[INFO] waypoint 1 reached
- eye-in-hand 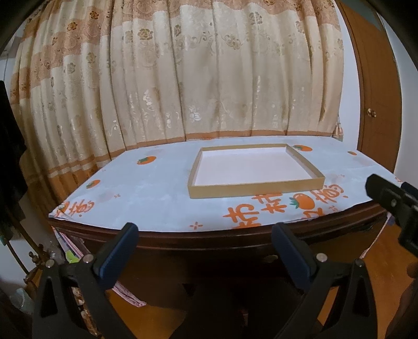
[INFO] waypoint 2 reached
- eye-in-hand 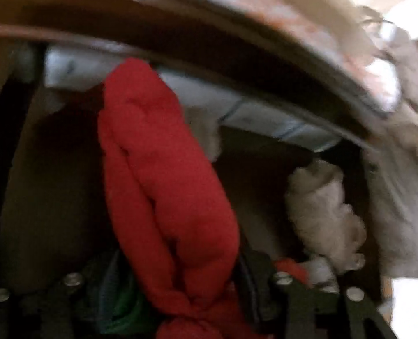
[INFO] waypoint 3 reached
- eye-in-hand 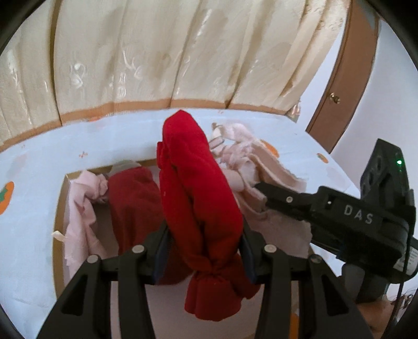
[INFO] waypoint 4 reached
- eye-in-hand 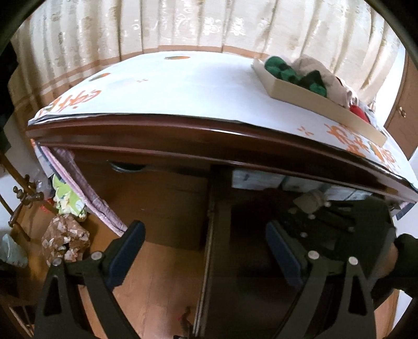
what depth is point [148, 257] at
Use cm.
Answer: 69.9 cm
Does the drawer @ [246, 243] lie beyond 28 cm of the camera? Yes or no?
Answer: No
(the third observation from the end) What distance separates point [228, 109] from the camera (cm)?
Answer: 28.8 cm
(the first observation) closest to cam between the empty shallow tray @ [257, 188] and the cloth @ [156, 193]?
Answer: The empty shallow tray
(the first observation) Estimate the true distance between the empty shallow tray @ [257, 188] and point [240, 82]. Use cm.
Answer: 55.3 cm
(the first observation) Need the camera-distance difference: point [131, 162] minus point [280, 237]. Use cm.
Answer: 49.8 cm
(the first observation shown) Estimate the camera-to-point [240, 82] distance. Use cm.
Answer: 61.6 cm
